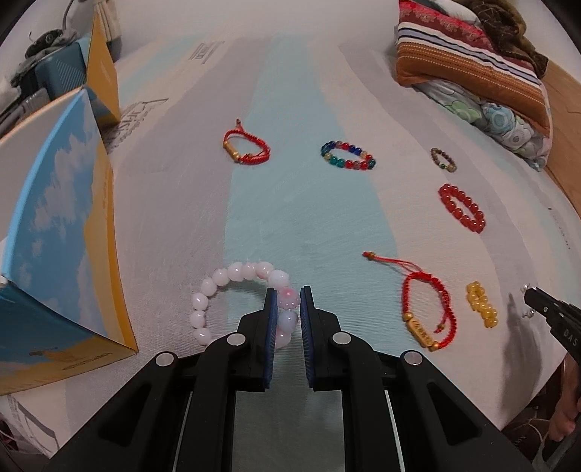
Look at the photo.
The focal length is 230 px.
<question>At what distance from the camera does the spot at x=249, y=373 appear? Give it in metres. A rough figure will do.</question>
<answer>0.07 m</answer>
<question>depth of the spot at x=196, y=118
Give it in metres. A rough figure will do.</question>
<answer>0.31 m</answer>
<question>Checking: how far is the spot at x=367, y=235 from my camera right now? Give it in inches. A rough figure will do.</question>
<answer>8 in</answer>
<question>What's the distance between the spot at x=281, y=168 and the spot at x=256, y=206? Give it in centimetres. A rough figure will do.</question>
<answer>6 cm</answer>
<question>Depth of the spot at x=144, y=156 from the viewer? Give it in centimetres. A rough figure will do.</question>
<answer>24 cm</answer>
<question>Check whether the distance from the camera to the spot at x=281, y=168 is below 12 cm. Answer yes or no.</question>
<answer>No</answer>
